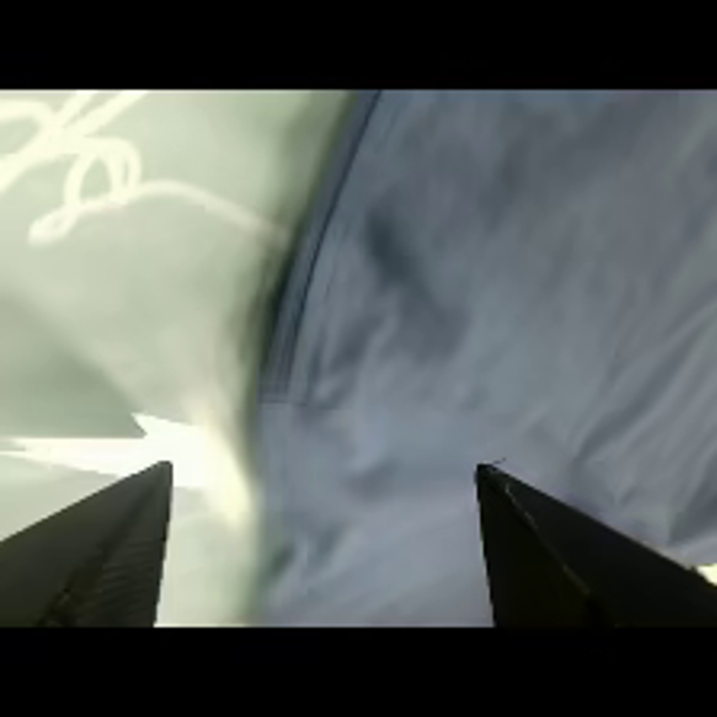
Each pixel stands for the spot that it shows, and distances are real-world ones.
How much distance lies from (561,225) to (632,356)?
0.311 ft

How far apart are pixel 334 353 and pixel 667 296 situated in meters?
0.148

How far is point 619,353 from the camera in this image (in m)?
0.289

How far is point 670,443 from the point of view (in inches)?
14.65

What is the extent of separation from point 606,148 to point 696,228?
7.4 cm

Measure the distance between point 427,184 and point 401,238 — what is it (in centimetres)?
1.5

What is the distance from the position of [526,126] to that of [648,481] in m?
0.249

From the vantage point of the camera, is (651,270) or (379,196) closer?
(379,196)

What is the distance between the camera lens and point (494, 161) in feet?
0.634

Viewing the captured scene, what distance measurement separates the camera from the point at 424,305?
0.692 ft

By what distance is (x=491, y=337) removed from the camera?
237mm

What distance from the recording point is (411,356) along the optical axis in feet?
0.725

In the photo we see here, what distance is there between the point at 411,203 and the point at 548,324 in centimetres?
8.6

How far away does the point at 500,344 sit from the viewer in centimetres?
24.2

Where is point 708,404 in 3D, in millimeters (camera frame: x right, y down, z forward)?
(181, 16, 371)

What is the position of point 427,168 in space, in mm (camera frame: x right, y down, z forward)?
(22, -48, 183)

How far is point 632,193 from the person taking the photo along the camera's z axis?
0.766ft

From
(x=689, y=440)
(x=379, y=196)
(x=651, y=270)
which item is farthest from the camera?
(x=689, y=440)

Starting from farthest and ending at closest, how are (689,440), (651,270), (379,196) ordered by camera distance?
(689,440) > (651,270) > (379,196)

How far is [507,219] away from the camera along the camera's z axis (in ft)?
0.686

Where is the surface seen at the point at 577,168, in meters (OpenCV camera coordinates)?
(0.067, -0.056, 0.212)

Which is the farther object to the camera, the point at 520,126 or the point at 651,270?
the point at 651,270
